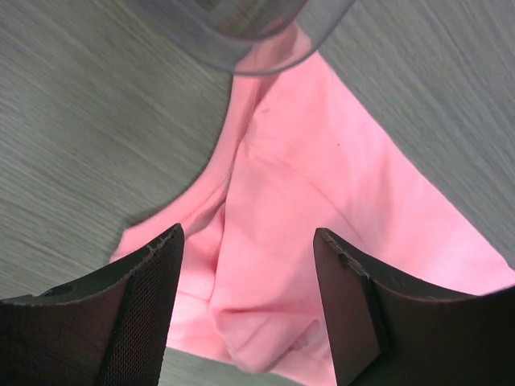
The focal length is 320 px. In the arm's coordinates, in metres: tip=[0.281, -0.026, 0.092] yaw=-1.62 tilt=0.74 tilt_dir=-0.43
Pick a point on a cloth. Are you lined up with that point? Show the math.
Cloth: pixel (302, 161)
Going straight down, the gripper lands at: (216, 200)
Error right in the picture ~ 0.058 m
Error up in the picture ~ 0.027 m
Picture right, in the arm's axes = (cos(yaw), sin(yaw)) = (cos(-1.62), sin(-1.62)) = (-0.049, -0.999)
Picture up, in the arm's axes = (-sin(yaw), cos(yaw)) = (0.999, -0.049)
Move = error right * picture right + error up * picture up = 0.058 * (-0.049, -0.999) + 0.027 * (0.999, -0.049) = (0.024, -0.059) m
Target = tip + move = (0.281, -0.026) + (0.024, -0.059) = (0.305, -0.085) m
Length of the move = sqrt(0.024**2 + (-0.059)**2) = 0.064 m
Lined up (within 0.02 m)? 0.064 >= 0.02, so no
